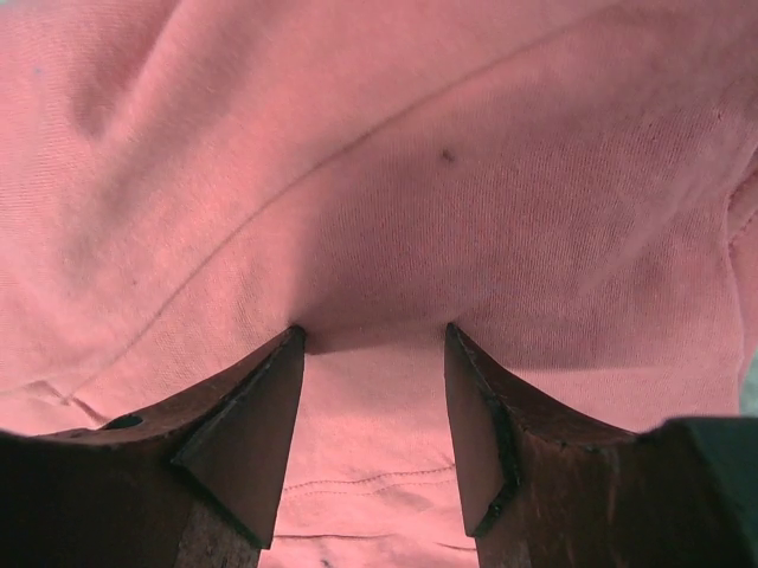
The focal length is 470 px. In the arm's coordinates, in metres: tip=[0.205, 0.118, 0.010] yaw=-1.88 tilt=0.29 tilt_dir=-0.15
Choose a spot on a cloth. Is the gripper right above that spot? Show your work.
Cloth: pixel (370, 174)
Where the gripper would land: (371, 339)
Gap right in the image ≈ 0.001 m
Gap up in the image ≈ 0.055 m
Image right, in the arm's axes = (cos(yaw), sin(yaw)) = (cos(-1.88), sin(-1.88)) = (-0.304, -0.953)
Image up, in the arm's axes = (-sin(yaw), cos(yaw)) = (0.953, -0.304)
Move = gap right × image right + gap up × image up = 0.001 × (-0.304, -0.953) + 0.055 × (0.953, -0.304) = (0.052, -0.018) m
Goal = tip + move = (0.205, 0.118) + (0.052, -0.018) = (0.257, 0.100) m
Distance to move = √(0.052² + (-0.018)²) = 0.055 m
Lined up (within 0.02 m)? 0.055 ≥ 0.02, so no
